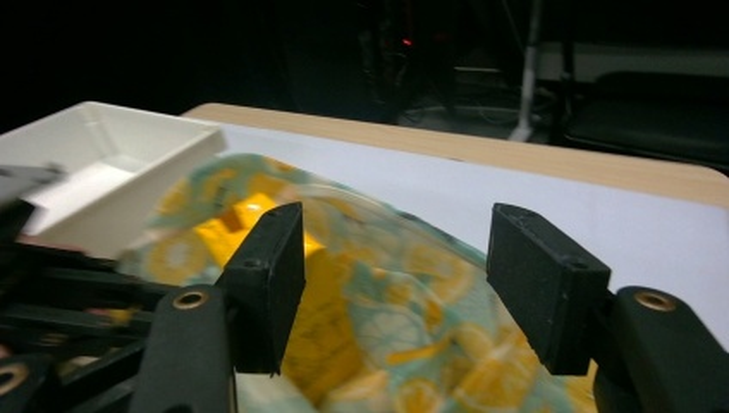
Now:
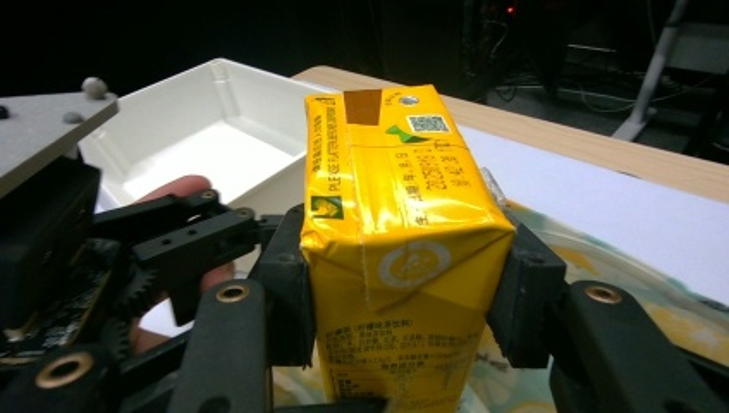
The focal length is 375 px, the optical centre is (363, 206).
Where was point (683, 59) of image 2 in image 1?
[549, 72]
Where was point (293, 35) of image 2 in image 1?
[199, 80]
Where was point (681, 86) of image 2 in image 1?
[556, 95]
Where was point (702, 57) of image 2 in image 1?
[561, 69]
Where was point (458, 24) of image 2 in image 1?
[357, 58]
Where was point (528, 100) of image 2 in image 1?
[435, 120]
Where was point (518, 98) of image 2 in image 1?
[426, 119]
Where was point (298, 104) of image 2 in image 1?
[161, 133]
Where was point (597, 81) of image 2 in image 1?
[491, 97]
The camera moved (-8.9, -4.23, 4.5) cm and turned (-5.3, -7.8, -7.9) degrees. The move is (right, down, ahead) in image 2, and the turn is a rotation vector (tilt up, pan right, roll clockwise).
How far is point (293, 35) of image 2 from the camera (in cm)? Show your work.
Same point in image 1: (199, 80)
Lens distortion: small
Corrected for the turn = (199, 80) rotated by (5.3, 7.8, 7.9) degrees = (272, 29)
Parallax in x = 272 − 293 = -21 px
Pixels from centre = 272 − 363 = -91 px
Depth = (focal length × move right − pixels from centre × move ahead) ÷ parallax = (375 × (-8.9) − (-91) × 4.5) ÷ (-21) = (-3337.5 − (-409.5)) ÷ (-21) = -2928 ÷ (-21) = 139.4 cm
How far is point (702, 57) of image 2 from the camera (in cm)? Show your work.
Same point in image 1: (561, 69)
Lens distortion: small
Corrected for the turn = (561, 69) rotated by (5.3, 7.8, 7.9) degrees = (664, 50)
Parallax in x = 664 − 702 = -38 px
Pixels from centre = 664 − 363 = 301 px
Depth = (focal length × move right − pixels from centre × move ahead) ÷ parallax = (375 × (-8.9) − 301 × 4.5) ÷ (-38) = (-3337.5 − 1354.5) ÷ (-38) = -4692 ÷ (-38) = 123.5 cm
